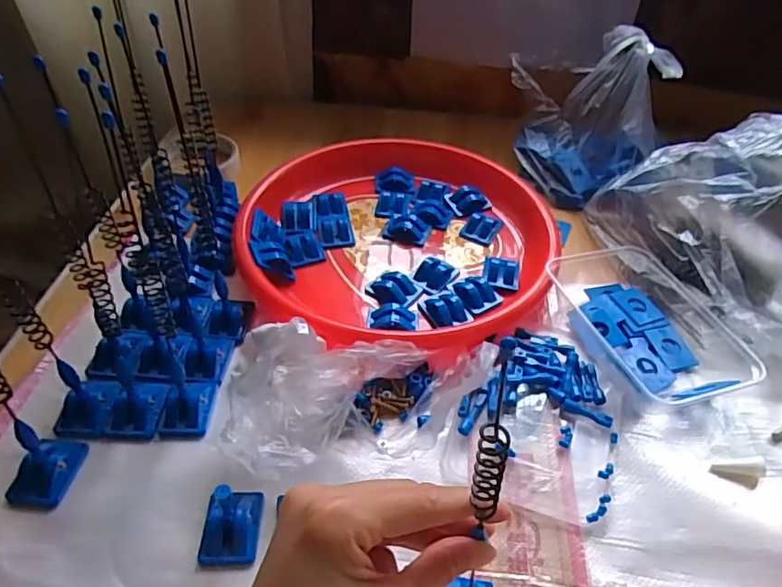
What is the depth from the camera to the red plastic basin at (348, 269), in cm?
55.8
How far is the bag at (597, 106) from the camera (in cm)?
62.1
